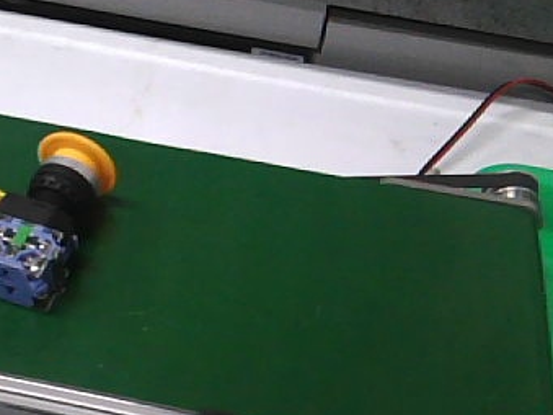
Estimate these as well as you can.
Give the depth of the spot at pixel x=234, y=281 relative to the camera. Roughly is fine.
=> approx. 14 inches
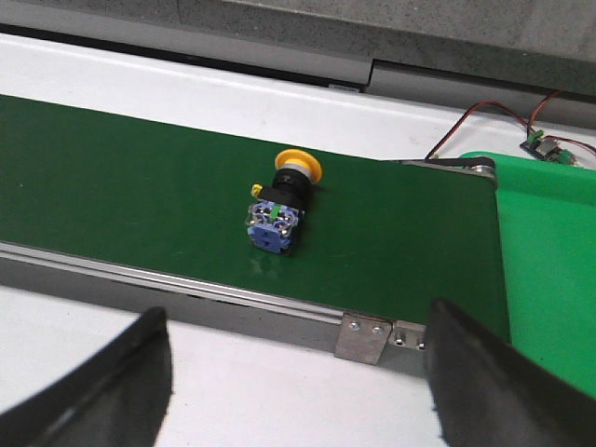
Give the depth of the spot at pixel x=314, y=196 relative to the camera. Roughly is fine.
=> approx. 14 inches
